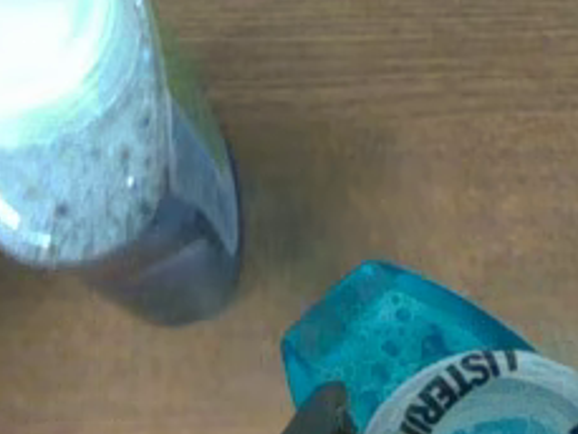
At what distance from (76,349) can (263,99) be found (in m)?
0.10

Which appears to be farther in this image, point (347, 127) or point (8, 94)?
point (347, 127)

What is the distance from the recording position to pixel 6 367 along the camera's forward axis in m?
0.27

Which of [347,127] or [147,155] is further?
[347,127]

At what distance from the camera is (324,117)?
0.931 ft

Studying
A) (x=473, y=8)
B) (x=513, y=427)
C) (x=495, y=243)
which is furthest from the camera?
(x=473, y=8)

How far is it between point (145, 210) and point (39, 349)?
0.11m

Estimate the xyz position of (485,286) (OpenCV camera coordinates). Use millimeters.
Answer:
(63, 22, 260)

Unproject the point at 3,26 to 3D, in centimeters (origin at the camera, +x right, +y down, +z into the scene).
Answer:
(-4.7, -3.3, 14.7)

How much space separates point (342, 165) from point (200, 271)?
2.76 inches

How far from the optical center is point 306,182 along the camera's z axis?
0.912 feet

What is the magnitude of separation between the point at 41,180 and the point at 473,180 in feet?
0.48

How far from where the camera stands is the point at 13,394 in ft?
0.89

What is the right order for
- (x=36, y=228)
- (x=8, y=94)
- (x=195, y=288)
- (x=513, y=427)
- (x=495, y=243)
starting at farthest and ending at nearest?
(x=495, y=243), (x=195, y=288), (x=36, y=228), (x=8, y=94), (x=513, y=427)

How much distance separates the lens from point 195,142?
0.678ft

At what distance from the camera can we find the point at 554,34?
0.28 meters

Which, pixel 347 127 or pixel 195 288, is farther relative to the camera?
pixel 347 127

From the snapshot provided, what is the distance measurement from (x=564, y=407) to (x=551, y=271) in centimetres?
19.2

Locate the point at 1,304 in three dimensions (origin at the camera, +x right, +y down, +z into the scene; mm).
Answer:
(-86, 26, 280)

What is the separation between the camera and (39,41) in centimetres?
15.3

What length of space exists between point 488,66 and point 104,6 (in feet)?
0.53

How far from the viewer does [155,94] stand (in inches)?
7.01

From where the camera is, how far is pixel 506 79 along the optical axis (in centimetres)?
27.9
